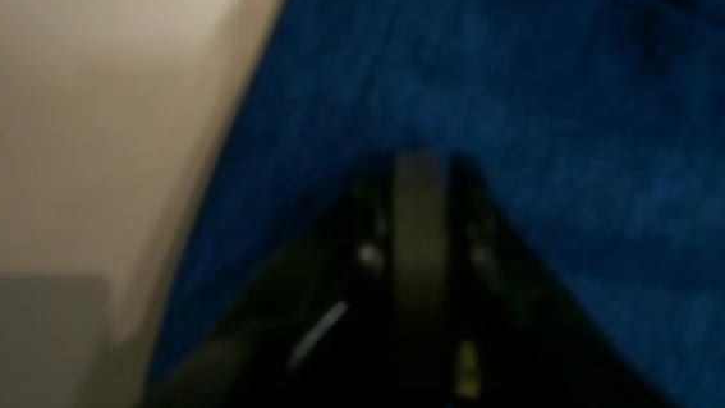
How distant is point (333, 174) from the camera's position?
0.121m

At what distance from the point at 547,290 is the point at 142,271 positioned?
68mm

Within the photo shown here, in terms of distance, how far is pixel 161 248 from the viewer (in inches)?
4.62

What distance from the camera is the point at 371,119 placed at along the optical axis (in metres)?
0.121

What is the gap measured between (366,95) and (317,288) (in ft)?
0.145

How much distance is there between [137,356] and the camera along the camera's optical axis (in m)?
0.117

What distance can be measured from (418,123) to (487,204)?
0.026 metres

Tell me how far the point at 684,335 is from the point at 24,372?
4.59 inches

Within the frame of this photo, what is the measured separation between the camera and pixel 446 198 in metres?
0.107

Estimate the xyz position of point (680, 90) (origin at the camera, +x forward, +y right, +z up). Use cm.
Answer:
(12.2, 5.7, 2.0)

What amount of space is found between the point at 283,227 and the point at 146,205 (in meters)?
0.022

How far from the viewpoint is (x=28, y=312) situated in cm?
11.7

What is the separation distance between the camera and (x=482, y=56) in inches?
4.82

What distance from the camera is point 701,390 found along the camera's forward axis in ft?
0.410

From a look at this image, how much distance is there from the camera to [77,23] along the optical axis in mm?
115

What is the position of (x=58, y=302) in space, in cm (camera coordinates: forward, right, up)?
(11.7, -4.9, -1.6)

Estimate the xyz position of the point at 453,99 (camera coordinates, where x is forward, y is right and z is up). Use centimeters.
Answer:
(12.2, 1.6, 1.8)
